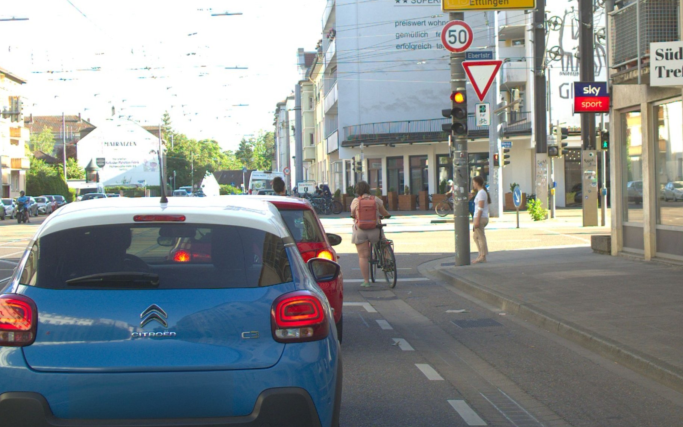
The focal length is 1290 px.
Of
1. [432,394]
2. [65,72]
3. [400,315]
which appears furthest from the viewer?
[65,72]

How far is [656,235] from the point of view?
21271mm

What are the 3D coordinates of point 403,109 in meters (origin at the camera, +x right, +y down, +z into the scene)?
(3.55, -5.92, 73.93)

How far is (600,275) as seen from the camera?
61.2 feet

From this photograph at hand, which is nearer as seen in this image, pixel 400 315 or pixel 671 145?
pixel 400 315

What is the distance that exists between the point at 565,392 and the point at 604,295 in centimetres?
646

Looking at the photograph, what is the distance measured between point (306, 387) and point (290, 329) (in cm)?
26

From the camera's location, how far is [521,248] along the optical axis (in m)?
29.6

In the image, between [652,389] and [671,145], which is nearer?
[652,389]

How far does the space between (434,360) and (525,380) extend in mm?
1412

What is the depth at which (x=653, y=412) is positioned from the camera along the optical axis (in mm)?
8712

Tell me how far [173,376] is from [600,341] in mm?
7069

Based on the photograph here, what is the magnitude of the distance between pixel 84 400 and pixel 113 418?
15 cm

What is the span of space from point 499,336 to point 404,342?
107 centimetres

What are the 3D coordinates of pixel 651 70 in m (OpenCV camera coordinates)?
(4.61, -2.11, 19.12)

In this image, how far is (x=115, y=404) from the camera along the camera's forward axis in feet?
18.2

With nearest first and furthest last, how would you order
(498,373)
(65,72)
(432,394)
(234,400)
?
1. (234,400)
2. (432,394)
3. (498,373)
4. (65,72)

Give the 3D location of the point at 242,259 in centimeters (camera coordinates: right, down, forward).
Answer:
(-45, 21, 587)

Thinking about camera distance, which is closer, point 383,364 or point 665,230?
point 383,364

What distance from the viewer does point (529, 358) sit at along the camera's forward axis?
38.0 feet

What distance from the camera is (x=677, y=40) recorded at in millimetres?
19017

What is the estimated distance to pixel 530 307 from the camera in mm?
14960

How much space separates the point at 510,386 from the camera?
33.2 ft
